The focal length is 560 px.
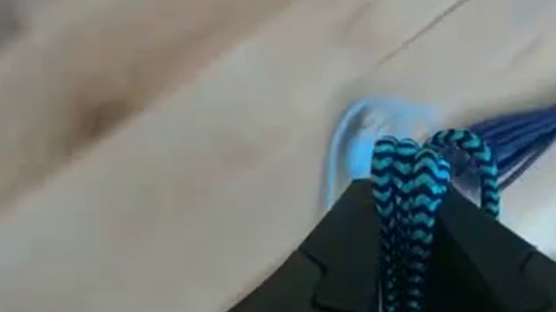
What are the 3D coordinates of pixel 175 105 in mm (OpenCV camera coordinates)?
(-39, -20, 225)

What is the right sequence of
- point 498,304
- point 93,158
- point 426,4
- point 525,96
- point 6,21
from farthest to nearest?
point 525,96 → point 426,4 → point 93,158 → point 6,21 → point 498,304

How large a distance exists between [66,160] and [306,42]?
10.4cm

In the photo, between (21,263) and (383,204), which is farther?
(21,263)

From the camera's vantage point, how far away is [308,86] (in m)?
0.241

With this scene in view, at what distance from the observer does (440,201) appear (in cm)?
9.1

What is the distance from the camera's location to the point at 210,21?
0.722ft

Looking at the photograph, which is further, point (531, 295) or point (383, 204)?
point (383, 204)

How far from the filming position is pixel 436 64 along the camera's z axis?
0.850 ft

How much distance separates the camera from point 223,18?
22.1 centimetres

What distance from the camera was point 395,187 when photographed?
0.308 feet

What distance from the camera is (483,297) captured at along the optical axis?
0.064 meters

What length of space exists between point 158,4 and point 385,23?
9.8cm

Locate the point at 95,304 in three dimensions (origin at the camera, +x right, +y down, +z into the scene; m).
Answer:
(-0.072, 0.058, 0.237)

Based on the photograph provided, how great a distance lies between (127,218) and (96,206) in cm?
1.3

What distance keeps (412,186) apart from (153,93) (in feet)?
0.491

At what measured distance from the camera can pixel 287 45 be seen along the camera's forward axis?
0.764 feet

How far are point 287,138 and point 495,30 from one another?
12.0 centimetres

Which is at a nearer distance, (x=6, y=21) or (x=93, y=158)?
(x=6, y=21)

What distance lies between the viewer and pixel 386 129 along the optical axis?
258 millimetres

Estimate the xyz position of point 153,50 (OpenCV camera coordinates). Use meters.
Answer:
(-0.047, -0.040, 0.217)

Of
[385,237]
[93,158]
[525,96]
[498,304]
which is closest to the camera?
[498,304]

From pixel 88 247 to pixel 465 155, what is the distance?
0.168 m
